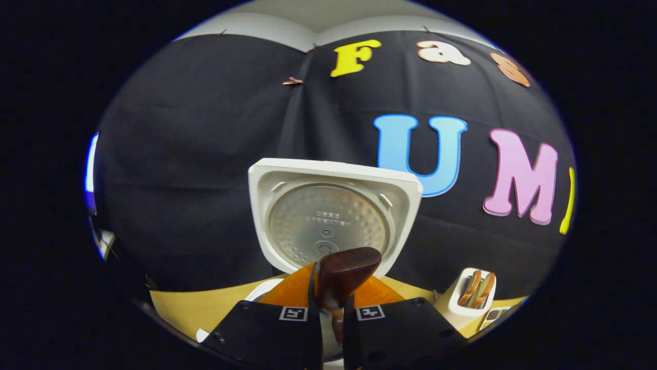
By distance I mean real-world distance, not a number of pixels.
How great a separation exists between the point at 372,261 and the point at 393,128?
0.559 metres

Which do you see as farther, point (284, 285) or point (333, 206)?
point (333, 206)

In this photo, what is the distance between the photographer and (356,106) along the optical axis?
568mm

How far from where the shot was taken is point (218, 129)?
67.3 centimetres

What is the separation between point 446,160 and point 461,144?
8.6 centimetres

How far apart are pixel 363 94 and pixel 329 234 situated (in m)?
0.596

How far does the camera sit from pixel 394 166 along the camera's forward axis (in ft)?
1.735

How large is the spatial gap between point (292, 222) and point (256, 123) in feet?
2.765

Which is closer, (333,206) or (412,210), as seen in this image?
(412,210)

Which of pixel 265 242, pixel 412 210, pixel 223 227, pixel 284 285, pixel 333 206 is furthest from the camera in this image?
pixel 223 227

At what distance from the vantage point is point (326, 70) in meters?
0.621

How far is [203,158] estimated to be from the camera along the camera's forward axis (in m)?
0.644

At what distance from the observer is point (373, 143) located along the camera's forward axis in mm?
564

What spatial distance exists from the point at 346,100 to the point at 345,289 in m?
0.698

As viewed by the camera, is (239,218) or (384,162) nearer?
(384,162)

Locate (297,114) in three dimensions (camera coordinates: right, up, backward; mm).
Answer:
(-159, 424, -745)

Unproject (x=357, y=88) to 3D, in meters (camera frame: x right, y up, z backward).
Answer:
(0.114, 0.463, -0.544)

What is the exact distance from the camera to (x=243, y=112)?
76.3 cm

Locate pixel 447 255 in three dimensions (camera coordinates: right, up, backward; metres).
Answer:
(0.398, -0.254, -0.401)

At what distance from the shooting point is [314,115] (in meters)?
0.670

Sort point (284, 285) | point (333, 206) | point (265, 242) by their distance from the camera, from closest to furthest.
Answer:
point (284, 285) < point (333, 206) < point (265, 242)

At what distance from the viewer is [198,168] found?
2.082ft

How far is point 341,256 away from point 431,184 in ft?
1.619
